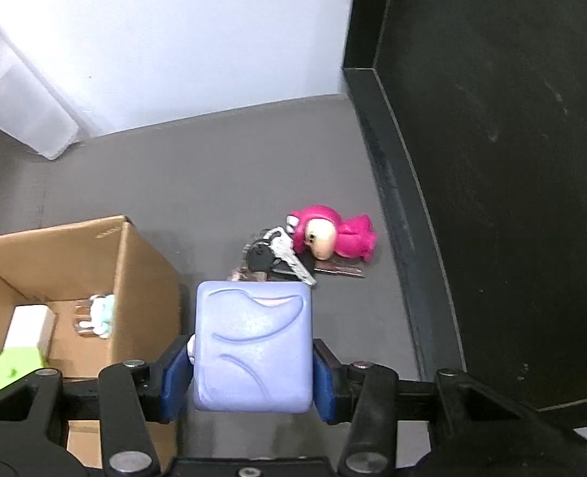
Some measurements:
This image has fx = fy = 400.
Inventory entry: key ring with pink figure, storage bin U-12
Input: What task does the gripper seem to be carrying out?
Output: It seems to be picking up or moving a light purple block.
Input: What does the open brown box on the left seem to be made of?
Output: Cardboard
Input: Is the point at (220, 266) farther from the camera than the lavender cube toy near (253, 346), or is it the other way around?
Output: The point at (220, 266).
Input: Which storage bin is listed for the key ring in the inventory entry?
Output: The key ring is listed in storage bin U-12.
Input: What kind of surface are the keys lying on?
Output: They are lying on a plain, flat grey surface.
